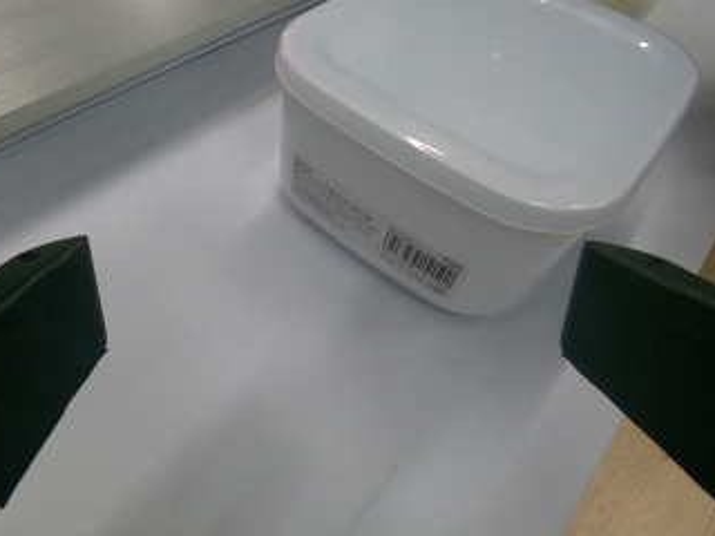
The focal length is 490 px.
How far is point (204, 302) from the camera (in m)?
0.167
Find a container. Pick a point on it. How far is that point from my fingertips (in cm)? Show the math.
Where the fingertips would meet: at (342, 276), depth: about 11.2 cm
Container: at (483, 146), depth: about 13.1 cm
Forward = object depth - fingertip depth = 13.1 - 11.2 = 1.9 cm
Right of the fingertips: about 4.0 cm
Down from the fingertips: about -3.5 cm
Distance = sqrt(forward^2 + right^2 + down^2) = sqrt(1.9^2 + 4.0^2 + (-3.5)^2) = 5.6 cm
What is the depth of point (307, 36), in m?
0.151
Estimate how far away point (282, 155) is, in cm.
17.3
